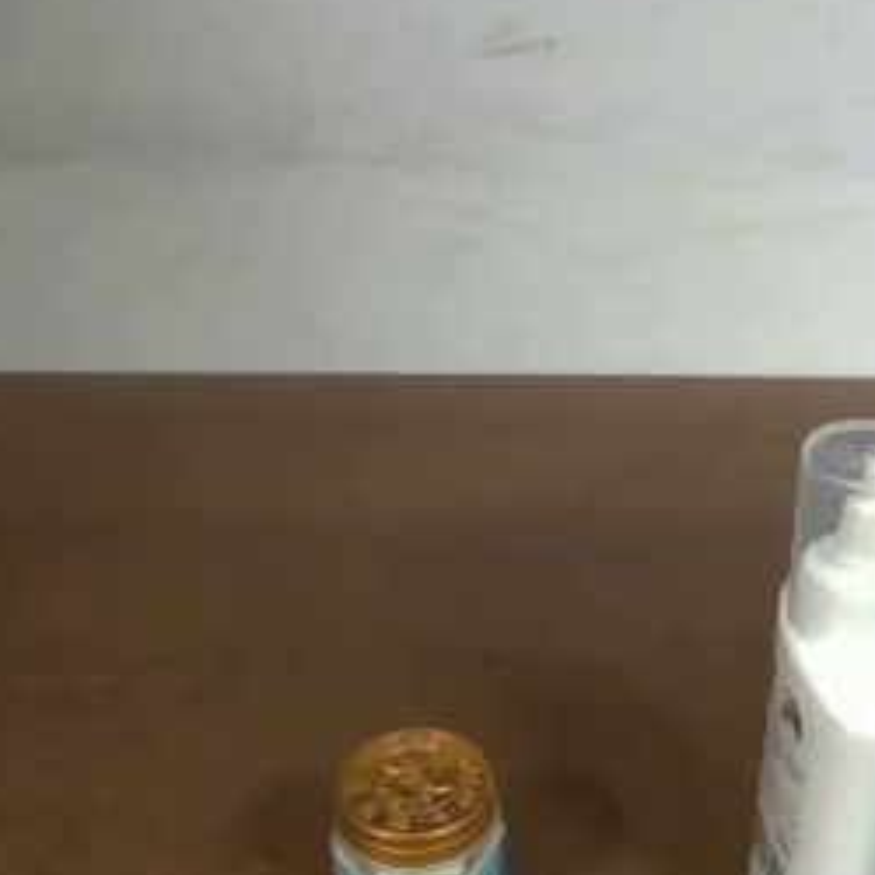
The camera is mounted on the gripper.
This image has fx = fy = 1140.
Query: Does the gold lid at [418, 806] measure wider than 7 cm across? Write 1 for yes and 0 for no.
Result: 0
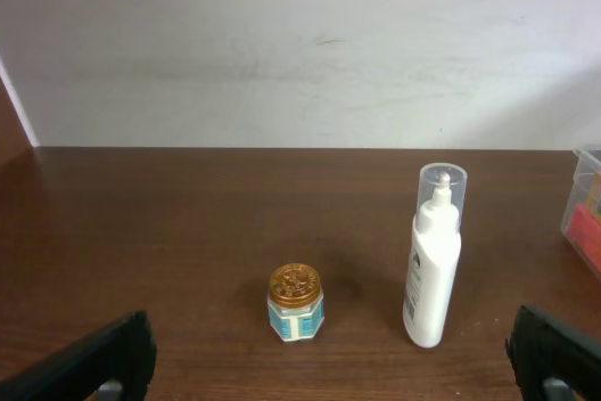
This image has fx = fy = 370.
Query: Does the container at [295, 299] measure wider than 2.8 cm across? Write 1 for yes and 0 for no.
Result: 1
